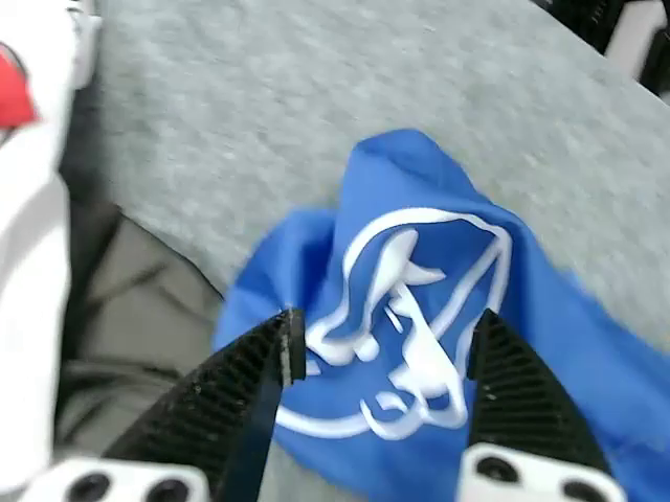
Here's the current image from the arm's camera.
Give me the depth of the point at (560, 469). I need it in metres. 0.07
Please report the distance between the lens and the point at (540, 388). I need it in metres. 0.10
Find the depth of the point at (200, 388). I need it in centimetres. 10
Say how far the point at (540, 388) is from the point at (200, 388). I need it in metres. 0.07
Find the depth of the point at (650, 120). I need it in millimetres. 299
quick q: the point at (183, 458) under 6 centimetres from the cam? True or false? False.
